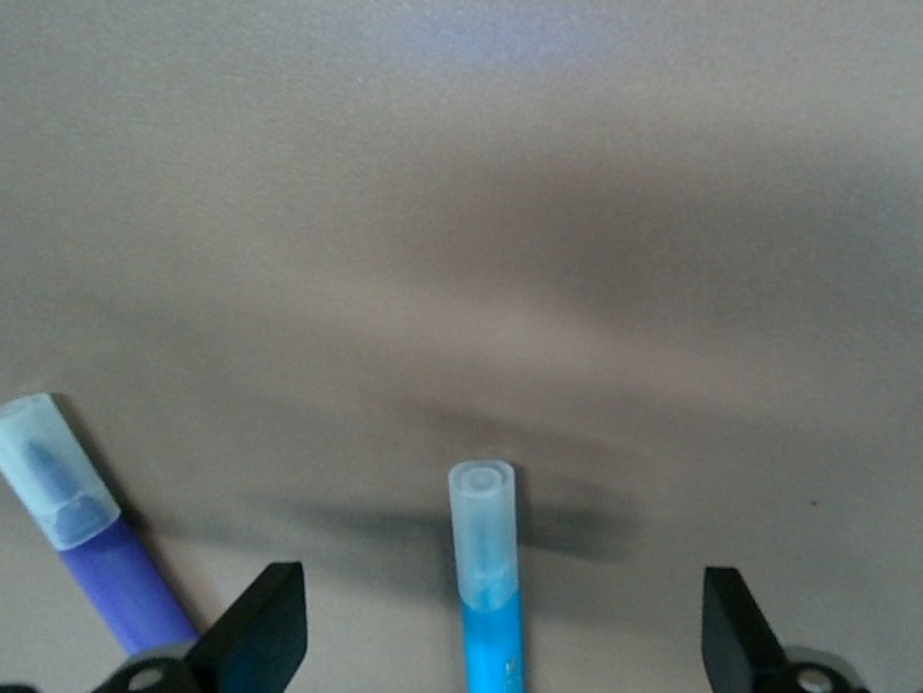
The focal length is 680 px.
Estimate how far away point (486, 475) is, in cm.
16.1
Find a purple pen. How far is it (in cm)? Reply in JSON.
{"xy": [83, 529], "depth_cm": 16.2}
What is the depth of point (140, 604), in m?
0.171
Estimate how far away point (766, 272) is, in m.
0.143
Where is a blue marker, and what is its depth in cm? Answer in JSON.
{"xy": [493, 650], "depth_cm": 17.4}
